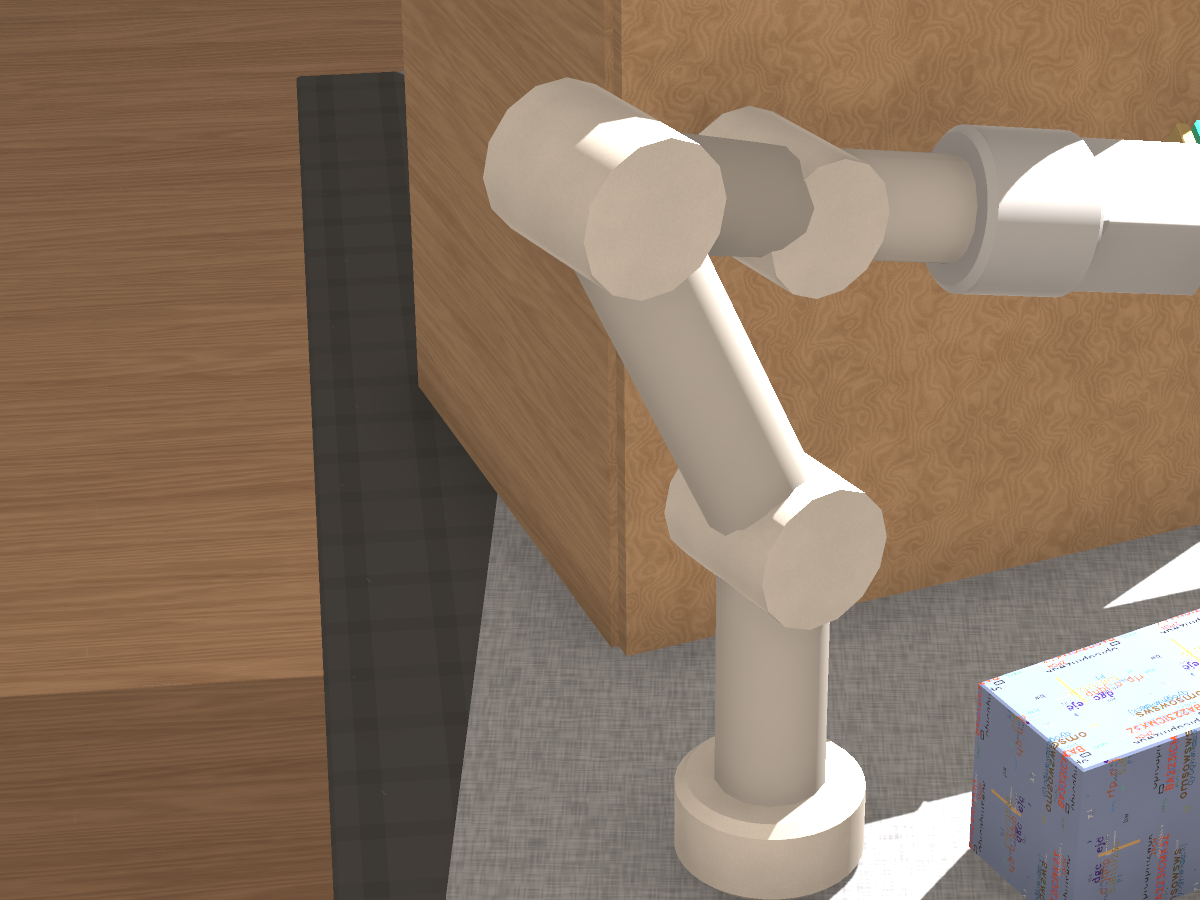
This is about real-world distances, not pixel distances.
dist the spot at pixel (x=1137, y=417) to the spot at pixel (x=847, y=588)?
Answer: Around 0.29 m, point to point.
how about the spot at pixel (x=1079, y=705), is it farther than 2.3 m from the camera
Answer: No
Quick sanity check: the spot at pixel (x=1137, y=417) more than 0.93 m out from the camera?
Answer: Yes
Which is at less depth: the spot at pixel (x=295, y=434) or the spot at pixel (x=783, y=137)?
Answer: The spot at pixel (x=783, y=137) is closer to the camera.
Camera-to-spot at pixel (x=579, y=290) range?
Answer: Estimated at 1.26 m.
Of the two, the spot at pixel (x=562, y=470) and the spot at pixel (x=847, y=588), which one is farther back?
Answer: I think the spot at pixel (x=562, y=470).
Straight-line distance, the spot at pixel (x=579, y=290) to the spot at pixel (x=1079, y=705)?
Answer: ~0.27 m
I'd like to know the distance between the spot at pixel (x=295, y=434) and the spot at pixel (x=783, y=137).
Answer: About 1.87 m apart.
